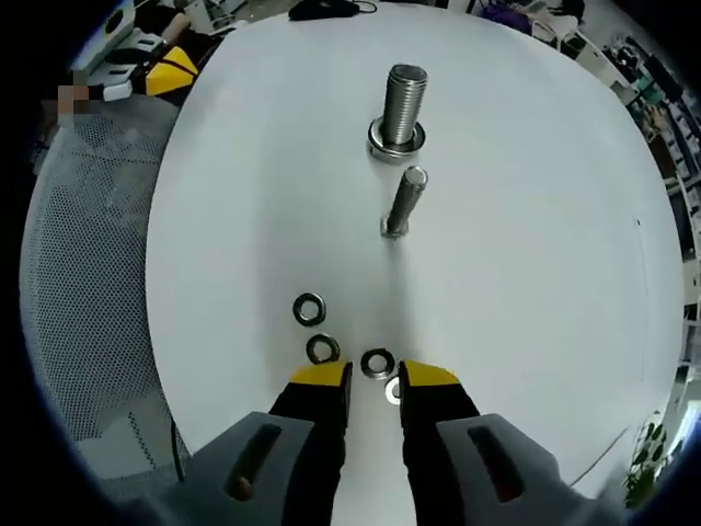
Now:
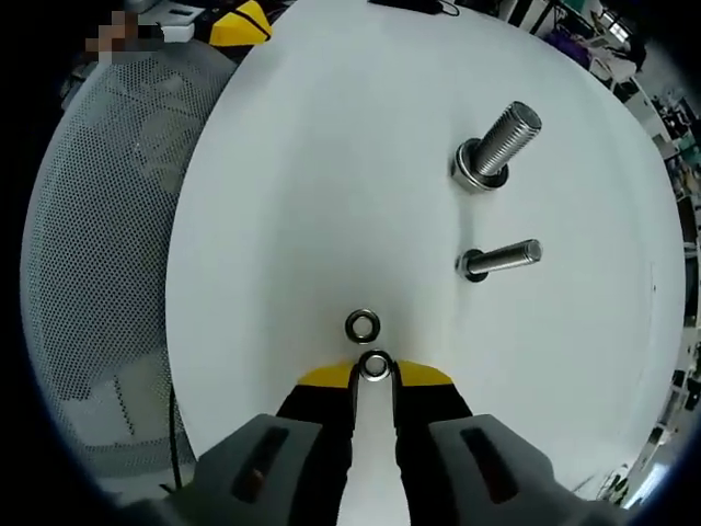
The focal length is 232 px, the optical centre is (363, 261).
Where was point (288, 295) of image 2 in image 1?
[242, 294]
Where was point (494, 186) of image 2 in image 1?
[413, 150]
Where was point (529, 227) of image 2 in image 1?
[465, 183]
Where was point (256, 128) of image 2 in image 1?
[201, 158]
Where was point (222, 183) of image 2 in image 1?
[180, 211]
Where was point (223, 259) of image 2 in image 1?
[188, 275]
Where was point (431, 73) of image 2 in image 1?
[348, 70]
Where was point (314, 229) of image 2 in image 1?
[255, 231]
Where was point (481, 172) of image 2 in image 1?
[397, 142]
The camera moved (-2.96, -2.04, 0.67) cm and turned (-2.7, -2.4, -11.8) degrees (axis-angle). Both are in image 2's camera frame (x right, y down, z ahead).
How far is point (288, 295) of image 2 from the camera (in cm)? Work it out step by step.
In image 1: (242, 294)
Lens distortion: too large to triangulate
Depth ~ 12.7 cm
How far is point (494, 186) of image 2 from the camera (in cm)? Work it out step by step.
In image 1: (413, 150)
Lens distortion: too large to triangulate
Depth ~ 11.7 cm
